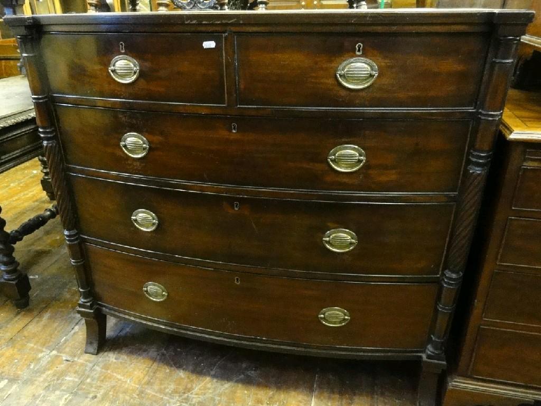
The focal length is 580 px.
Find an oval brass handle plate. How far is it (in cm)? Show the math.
Position in the image: (357, 73)
Edges: (336, 75), (378, 70)
Span in pixels = sqrt((378 - 336)^2 + (75 - 70)^2) = 42 px
Real span ≈ 8.8 cm
Distance = focal length * real span / span in pixels = 580 * 8.8 / 42 = 121.5 cm
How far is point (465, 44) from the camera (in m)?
1.202
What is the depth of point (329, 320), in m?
1.507
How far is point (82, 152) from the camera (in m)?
1.498
